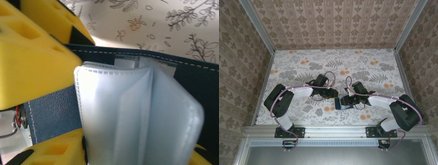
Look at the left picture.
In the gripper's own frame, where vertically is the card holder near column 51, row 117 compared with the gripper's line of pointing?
Measured in the wrist cam image, the card holder near column 51, row 117's vertical distance from the end effector's aim line is 0.9 cm up.
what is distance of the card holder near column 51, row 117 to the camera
The z-distance from the camera to the card holder near column 51, row 117 is 9.5 cm.
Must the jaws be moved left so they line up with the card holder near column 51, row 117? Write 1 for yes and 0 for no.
1
